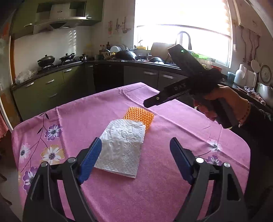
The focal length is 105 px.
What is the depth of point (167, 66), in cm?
79.9
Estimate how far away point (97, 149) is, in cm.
10.0
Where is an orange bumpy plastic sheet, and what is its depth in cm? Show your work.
Pixel: (139, 117)
Edge pixels: (128, 110), (151, 123)
Size in the image = sqrt((151 - 128)^2 + (123 - 110)^2) = 26 px
Real size: about 7.2 cm
Depth = focal length * real size / size in the image = 105 * 7.2 / 26 = 29.1 cm
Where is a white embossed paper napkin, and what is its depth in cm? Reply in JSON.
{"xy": [122, 147], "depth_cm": 18.8}
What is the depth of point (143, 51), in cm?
132.6
